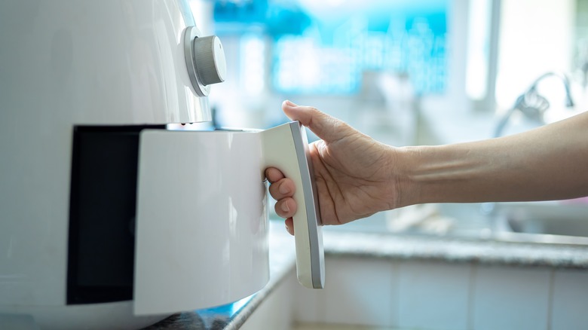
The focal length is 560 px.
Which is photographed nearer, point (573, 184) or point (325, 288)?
point (573, 184)

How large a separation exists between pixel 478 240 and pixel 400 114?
43 centimetres

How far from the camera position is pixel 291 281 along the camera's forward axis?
41.6 inches

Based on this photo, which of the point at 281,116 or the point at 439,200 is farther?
the point at 281,116

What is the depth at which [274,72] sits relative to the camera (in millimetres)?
1635

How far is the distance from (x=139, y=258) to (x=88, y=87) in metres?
0.15

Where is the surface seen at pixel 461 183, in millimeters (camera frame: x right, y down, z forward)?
(236, 26, 784)

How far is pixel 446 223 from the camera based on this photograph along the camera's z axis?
4.52ft

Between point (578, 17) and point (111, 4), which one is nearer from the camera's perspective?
point (111, 4)

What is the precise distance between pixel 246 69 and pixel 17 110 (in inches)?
47.3

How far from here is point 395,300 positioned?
1.08 m

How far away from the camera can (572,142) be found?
74cm

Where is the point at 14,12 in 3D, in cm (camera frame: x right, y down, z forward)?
(-24, -13, 48)

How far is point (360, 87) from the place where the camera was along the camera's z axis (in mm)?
1512

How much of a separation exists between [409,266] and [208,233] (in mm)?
653

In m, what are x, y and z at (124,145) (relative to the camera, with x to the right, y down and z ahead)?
(-0.15, -0.02, 0.50)

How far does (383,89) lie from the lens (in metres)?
1.49

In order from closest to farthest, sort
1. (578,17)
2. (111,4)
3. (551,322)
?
(111,4) < (551,322) < (578,17)

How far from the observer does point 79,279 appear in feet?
1.62

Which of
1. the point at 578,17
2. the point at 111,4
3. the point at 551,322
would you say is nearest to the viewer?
the point at 111,4

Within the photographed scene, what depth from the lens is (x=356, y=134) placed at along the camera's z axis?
2.44 ft

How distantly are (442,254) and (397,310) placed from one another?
143 mm

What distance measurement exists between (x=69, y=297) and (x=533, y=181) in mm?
593
